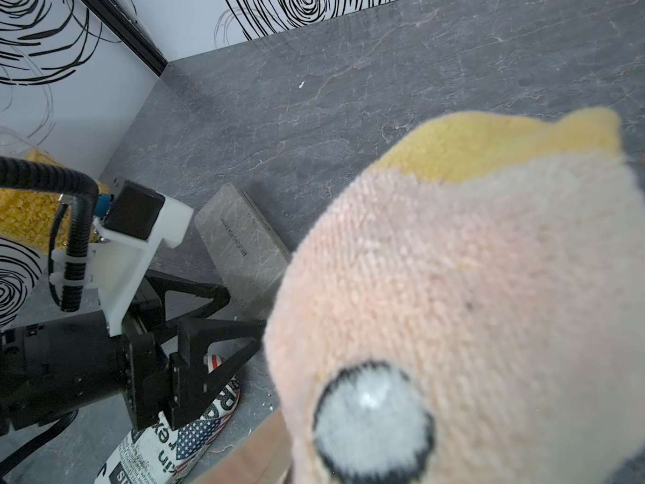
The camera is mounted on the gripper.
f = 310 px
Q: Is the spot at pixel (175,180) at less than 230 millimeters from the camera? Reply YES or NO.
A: NO
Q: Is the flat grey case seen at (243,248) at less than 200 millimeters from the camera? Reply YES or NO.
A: NO
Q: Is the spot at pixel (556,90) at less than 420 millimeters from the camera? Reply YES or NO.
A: YES
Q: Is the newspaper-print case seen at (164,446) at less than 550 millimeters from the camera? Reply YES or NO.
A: YES
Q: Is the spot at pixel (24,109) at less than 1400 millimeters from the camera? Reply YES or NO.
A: YES
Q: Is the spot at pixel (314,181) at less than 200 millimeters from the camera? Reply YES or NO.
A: NO
